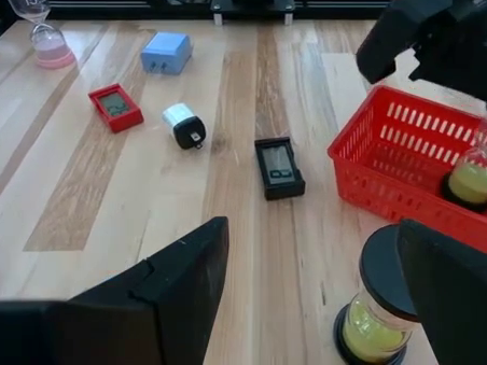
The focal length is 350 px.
### Which border of the image, left or right, is farther from the red basket at (401, 143)?
left

### If you pull the red basket at (401, 143) toward the centre of the photo, on which side of it are you, left or right?
left

